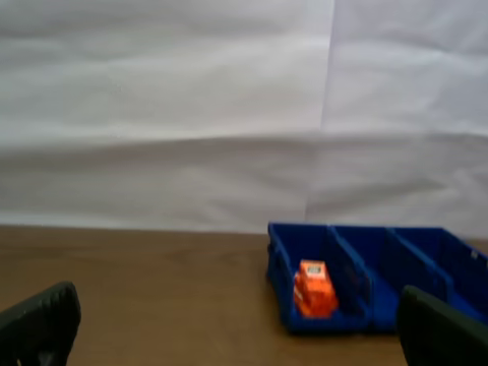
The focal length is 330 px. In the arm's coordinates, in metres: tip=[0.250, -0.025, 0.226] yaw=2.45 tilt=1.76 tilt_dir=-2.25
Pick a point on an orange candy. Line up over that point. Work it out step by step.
Orange candy: at (313, 290)
Spot straight below the gripper: below the image
Error right in the image ≈ 0.101 m
Error up in the image ≈ 0.290 m
Image right, in the arm's axes = (cos(yaw), sin(yaw)) = (cos(2.45), sin(2.45)) = (-0.770, 0.638)
Image up, in the arm's axes = (-sin(yaw), cos(yaw)) = (-0.638, -0.770)
Move = error right × image right + error up × image up = 0.101 × (-0.770, 0.638) + 0.290 × (-0.638, -0.770) = (-0.263, -0.159) m
Target = tip + move = (0.250, -0.025) + (-0.263, -0.159) = (-0.013, -0.184) m
Distance to move = √((-0.263)² + (-0.159)²) = 0.307 m
Lined up before the move (within 0.02 m)? 0.307 ≥ 0.02, so no
